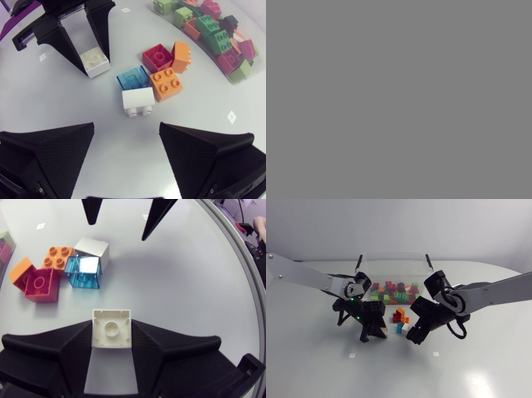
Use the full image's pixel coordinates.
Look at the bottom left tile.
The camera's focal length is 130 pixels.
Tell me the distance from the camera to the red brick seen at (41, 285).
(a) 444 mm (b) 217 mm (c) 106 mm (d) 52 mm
(c) 106 mm
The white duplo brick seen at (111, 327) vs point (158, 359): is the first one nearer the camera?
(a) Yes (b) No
(b) No
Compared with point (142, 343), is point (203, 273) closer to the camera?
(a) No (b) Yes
(a) No
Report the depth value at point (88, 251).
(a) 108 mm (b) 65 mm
(a) 108 mm
